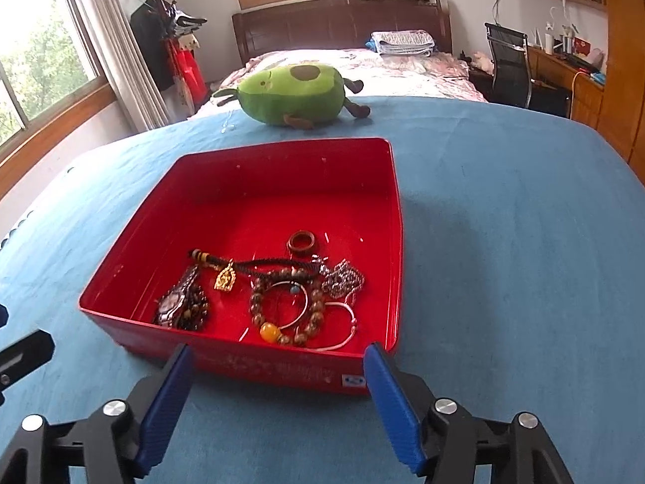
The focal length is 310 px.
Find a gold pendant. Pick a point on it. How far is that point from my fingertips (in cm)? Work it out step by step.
Where the fingertips would meet: at (281, 352), depth ~ 12.9 cm
Gold pendant: at (224, 280), depth ~ 28.0 cm
Ahead = object depth - fingertip depth = 28.0 - 12.9 = 15.1 cm
Right of the fingertips ~ -5.2 cm
Down from the fingertips ~ -2.5 cm
Straight-line distance = sqrt(ahead**2 + right**2 + down**2) = sqrt(15.1**2 + (-5.2)**2 + (-2.5)**2) = 16.2 cm
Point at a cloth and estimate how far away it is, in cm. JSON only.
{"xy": [528, 276], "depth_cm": 21.4}
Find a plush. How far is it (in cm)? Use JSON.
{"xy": [293, 94], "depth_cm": 42.6}
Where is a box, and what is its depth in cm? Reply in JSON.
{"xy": [269, 206], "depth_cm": 35.2}
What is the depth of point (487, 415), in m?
0.158
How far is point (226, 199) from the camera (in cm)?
38.0
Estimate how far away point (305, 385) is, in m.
0.196
